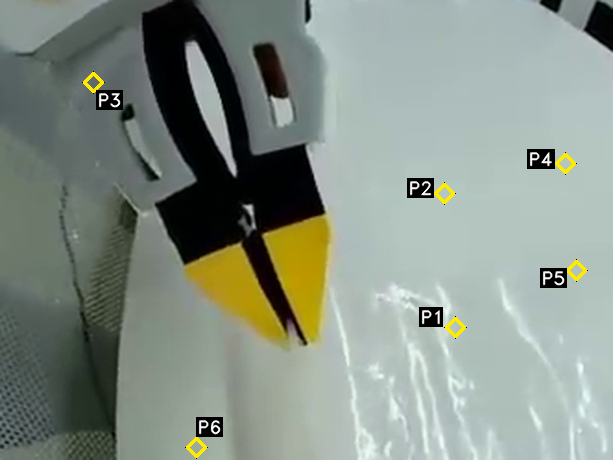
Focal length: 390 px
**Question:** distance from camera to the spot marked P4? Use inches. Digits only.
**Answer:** 13.6

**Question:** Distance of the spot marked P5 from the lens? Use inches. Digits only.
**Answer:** 9.7

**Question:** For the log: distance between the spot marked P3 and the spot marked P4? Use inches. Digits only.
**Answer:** 16.3

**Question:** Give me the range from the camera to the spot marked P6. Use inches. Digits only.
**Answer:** 6.4

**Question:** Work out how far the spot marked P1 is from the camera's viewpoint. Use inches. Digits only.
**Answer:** 8.3

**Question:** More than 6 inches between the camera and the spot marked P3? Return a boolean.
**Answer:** False

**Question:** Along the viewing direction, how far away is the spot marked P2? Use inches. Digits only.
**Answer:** 11.4

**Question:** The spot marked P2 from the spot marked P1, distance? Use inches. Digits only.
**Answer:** 4.7

